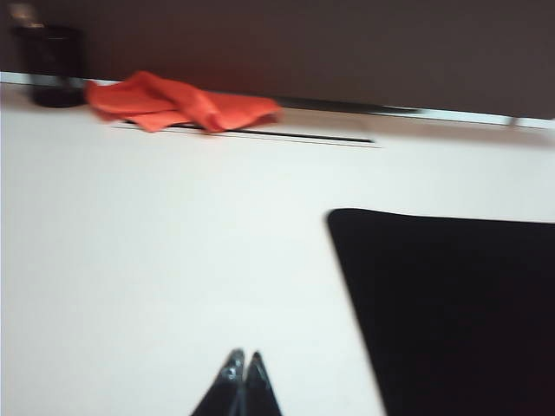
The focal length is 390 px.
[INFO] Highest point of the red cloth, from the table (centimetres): 3.9
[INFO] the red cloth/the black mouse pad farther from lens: red cloth
